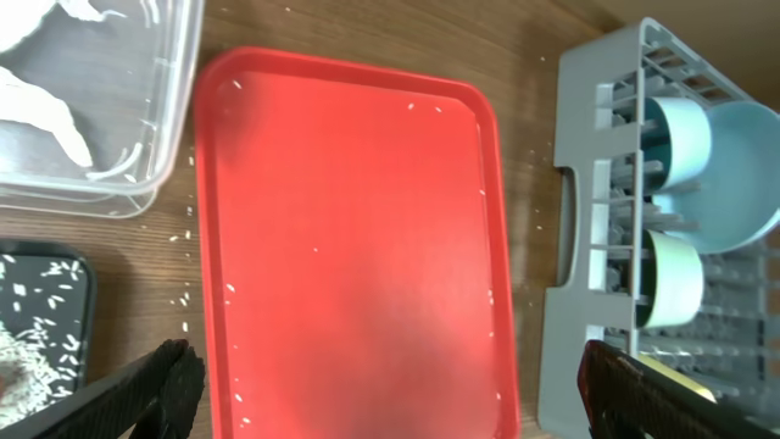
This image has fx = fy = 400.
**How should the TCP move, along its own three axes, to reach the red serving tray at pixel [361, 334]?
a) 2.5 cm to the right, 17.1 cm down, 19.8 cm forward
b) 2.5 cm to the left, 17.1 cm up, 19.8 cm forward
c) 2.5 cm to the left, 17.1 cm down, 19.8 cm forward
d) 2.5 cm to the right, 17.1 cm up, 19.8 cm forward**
c

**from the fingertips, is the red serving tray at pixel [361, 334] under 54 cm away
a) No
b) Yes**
b

